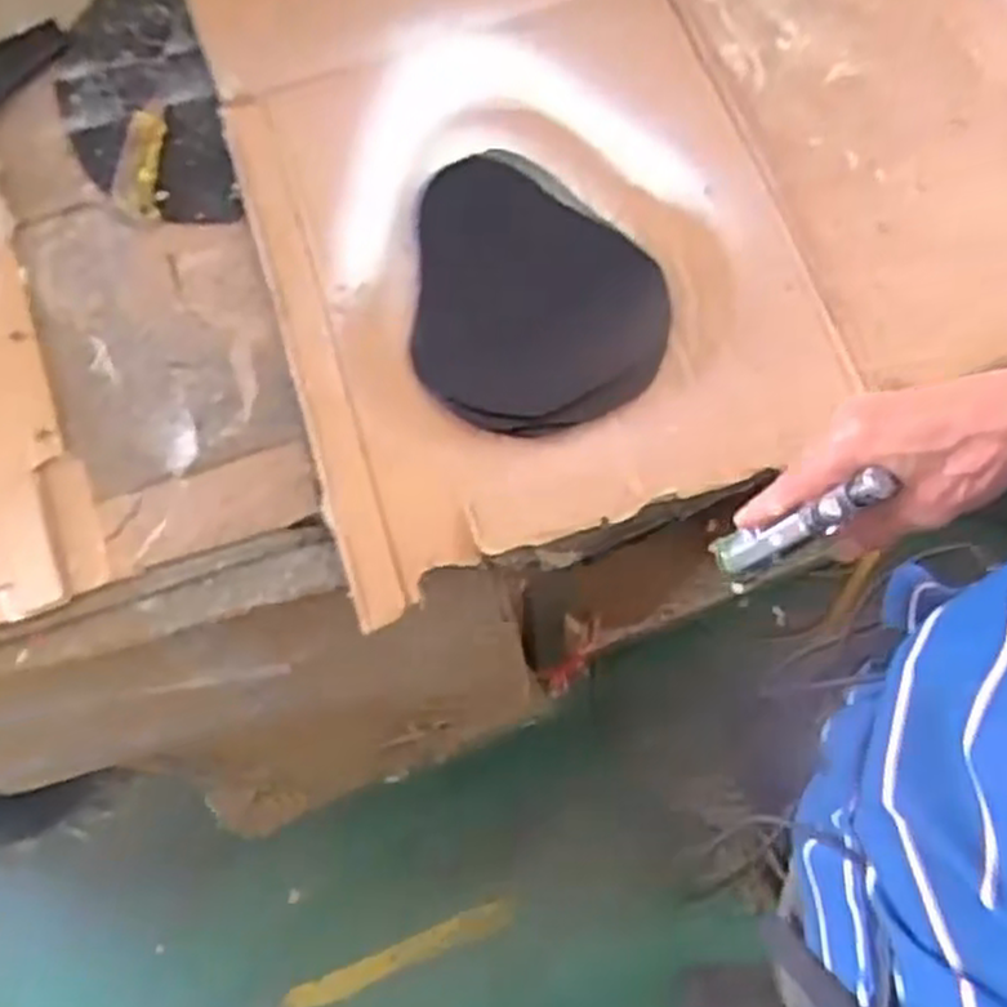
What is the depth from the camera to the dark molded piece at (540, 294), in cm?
87.8
